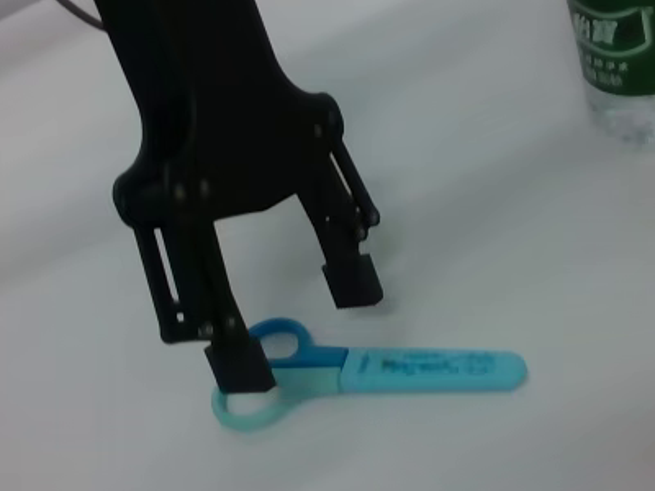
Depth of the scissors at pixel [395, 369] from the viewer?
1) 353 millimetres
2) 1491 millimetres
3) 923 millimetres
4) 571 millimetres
1
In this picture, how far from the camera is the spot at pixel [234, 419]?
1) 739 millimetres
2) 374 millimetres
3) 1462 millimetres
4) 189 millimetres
2
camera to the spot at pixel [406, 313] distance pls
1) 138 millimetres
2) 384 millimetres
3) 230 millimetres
2
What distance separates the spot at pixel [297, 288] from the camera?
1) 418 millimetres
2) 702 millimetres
1
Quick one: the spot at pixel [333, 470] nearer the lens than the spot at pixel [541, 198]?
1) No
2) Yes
2
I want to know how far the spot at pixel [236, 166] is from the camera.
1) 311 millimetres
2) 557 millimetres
1
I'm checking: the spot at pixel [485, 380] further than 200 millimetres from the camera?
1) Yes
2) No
1
